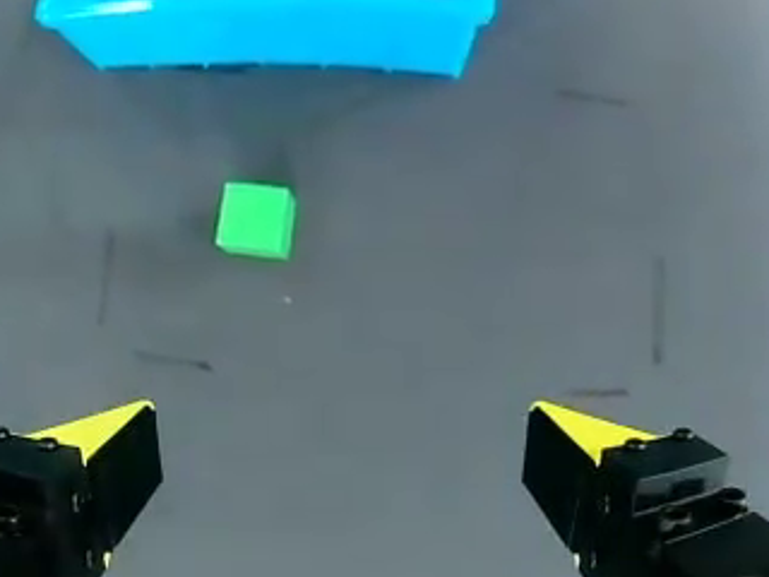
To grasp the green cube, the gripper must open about 3.4 cm.
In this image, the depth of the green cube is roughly 22.7 cm.
